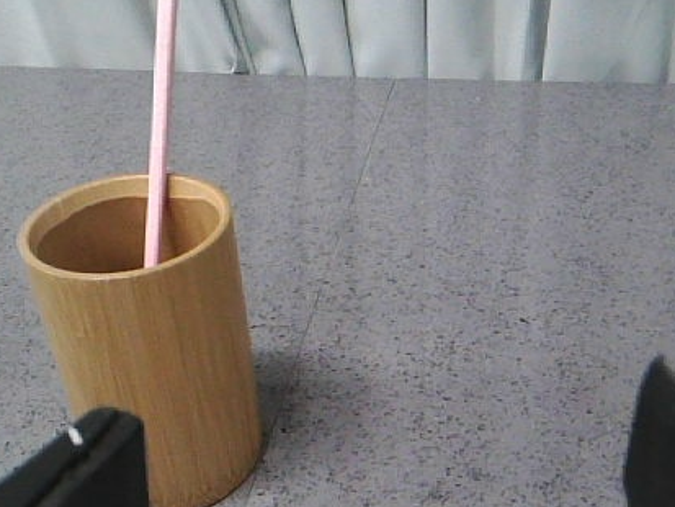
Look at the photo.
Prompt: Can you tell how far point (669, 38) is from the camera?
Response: Point (669, 38) sits about 28.2 inches away.

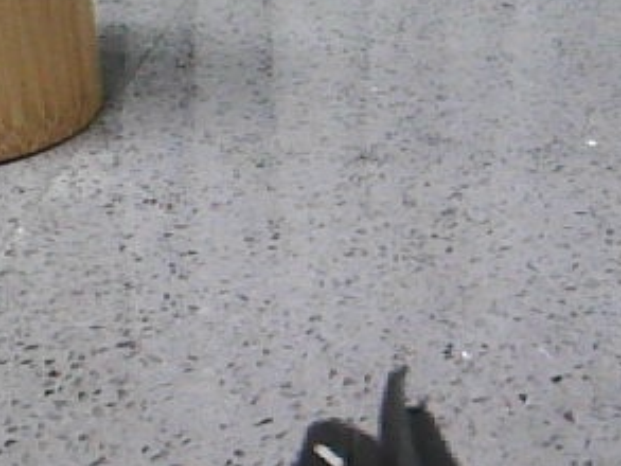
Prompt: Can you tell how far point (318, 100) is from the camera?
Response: Point (318, 100) sits about 13.0 inches away.

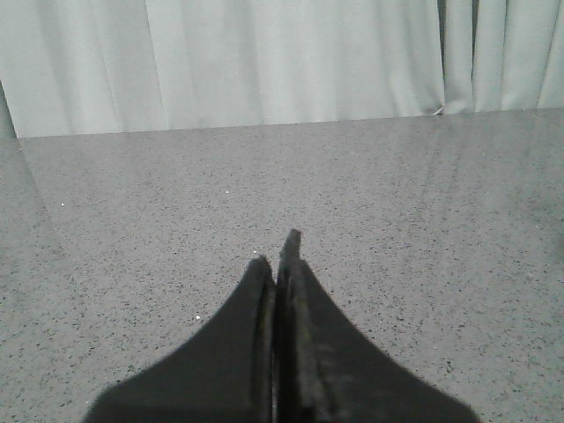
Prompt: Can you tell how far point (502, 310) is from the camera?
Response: Point (502, 310) sits about 14.2 inches away.

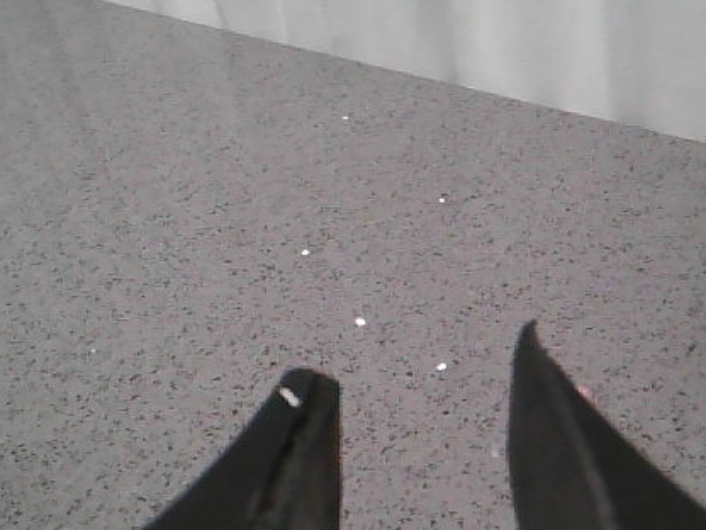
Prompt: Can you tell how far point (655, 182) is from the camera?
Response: Point (655, 182) sits about 20.7 inches away.

